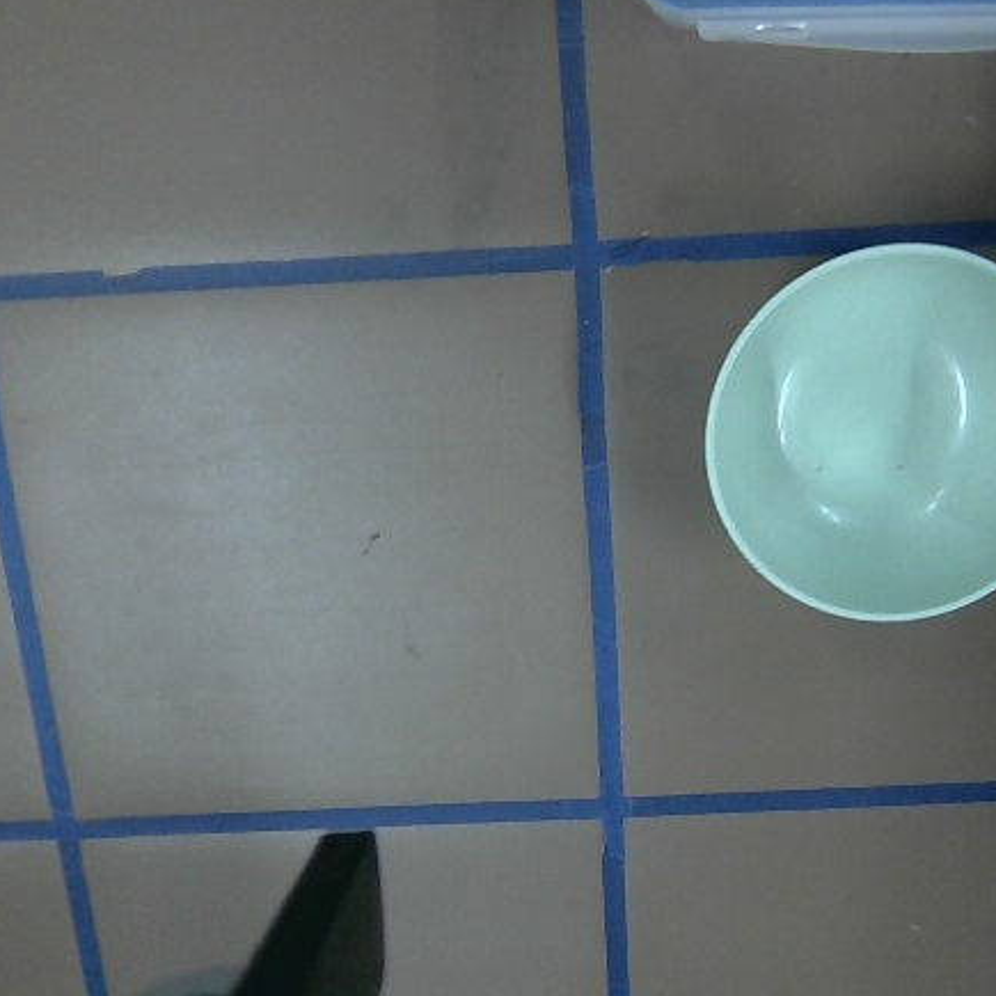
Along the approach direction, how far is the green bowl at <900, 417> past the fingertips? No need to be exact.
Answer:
27 cm or so.
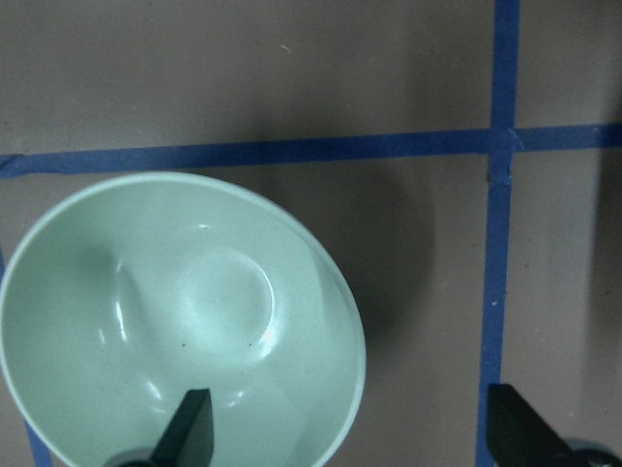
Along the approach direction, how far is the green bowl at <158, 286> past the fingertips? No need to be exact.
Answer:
5 cm or so.
